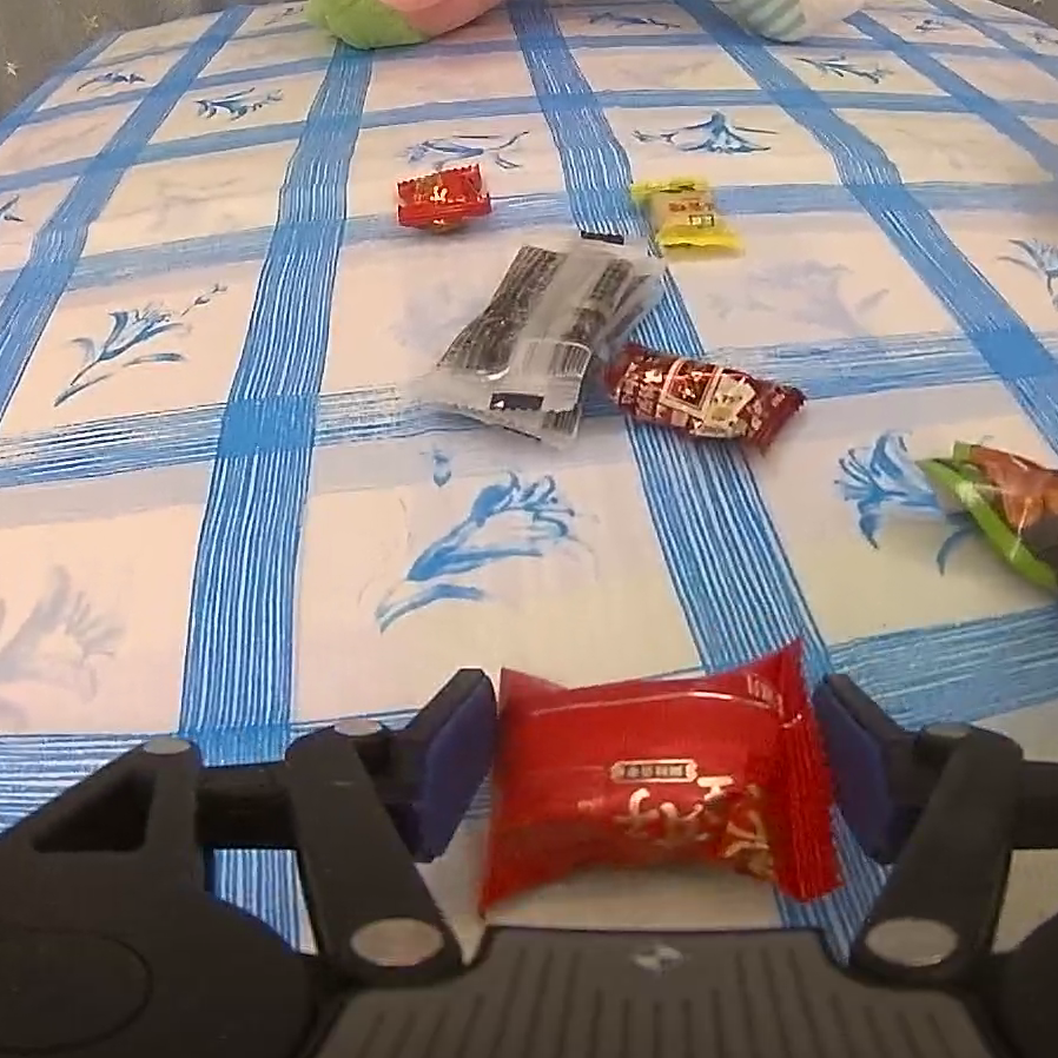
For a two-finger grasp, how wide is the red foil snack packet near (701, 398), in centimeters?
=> 2.0 cm
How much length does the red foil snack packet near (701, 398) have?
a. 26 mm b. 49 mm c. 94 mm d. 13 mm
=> b
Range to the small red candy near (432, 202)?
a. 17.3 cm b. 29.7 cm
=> b
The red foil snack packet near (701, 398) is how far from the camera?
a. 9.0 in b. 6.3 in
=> a
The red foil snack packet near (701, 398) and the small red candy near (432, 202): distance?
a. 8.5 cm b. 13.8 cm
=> b
